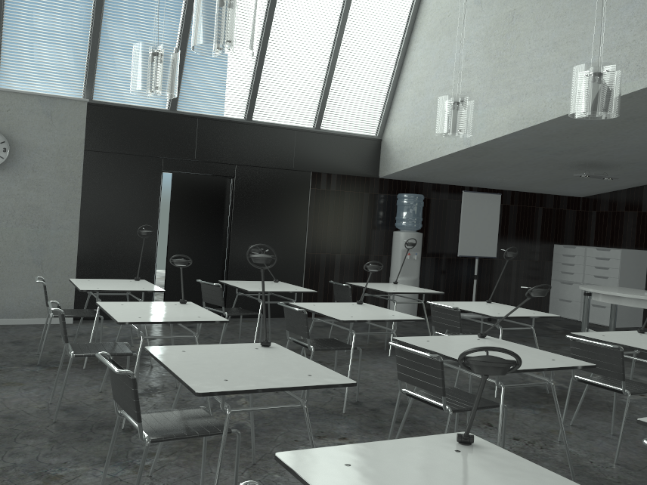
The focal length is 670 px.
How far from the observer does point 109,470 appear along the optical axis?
3.41 m

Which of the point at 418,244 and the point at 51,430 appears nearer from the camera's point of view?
the point at 51,430

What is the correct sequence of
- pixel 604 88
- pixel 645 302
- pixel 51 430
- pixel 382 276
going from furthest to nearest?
pixel 382 276, pixel 645 302, pixel 604 88, pixel 51 430

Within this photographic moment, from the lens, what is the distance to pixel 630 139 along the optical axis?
755cm

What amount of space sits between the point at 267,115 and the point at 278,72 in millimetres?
578

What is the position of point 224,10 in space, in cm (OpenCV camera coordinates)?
(-54, -126, 361)

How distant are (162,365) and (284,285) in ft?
12.4

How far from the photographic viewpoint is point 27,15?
7.10 metres

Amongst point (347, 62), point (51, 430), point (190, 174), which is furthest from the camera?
point (347, 62)

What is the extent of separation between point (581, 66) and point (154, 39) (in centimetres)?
486

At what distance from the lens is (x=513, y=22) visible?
7.31m

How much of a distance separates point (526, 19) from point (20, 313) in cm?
631

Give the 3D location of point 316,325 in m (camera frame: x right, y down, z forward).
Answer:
(-0.09, 1.05, 8.52)

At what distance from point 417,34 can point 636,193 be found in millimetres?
4391

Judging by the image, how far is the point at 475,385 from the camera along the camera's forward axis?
5.77 meters

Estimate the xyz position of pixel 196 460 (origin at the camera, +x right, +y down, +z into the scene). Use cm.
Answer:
(-68, 118, 363)

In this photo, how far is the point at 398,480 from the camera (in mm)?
1790

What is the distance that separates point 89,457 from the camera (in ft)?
11.7

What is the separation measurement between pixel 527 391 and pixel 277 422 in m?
2.38

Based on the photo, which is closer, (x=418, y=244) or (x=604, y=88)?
(x=604, y=88)

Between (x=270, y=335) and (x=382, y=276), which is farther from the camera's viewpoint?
(x=382, y=276)

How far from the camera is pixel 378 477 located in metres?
1.81

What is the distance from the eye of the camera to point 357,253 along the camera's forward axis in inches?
370
